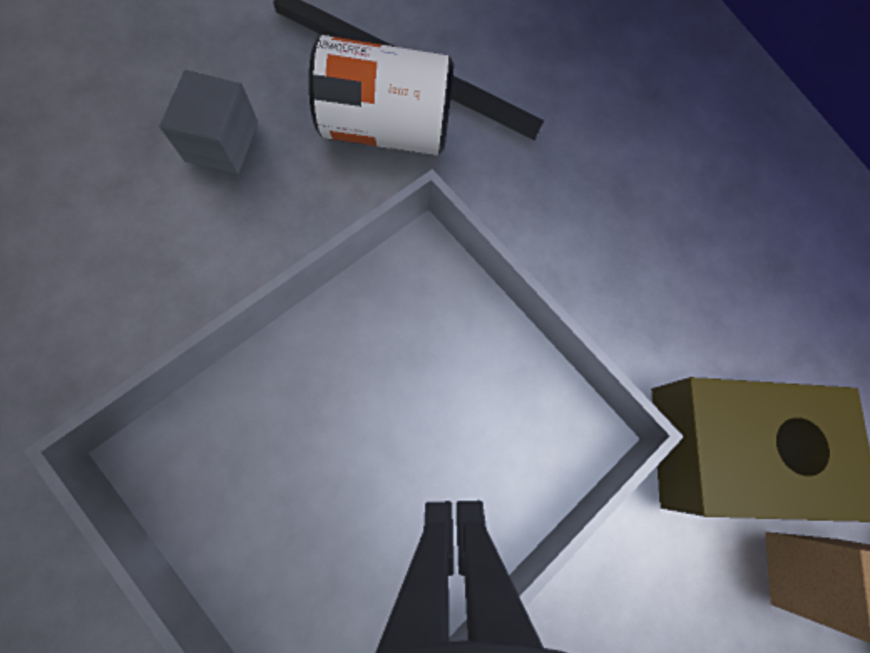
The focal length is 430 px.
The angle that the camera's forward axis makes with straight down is 18°.
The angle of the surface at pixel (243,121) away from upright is 0°.
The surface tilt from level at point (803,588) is 90°.
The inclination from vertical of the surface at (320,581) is 90°.
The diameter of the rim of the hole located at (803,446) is 0.04 m.
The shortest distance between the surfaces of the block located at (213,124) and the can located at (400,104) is 0.06 m.
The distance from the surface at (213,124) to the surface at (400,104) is 0.15 m.
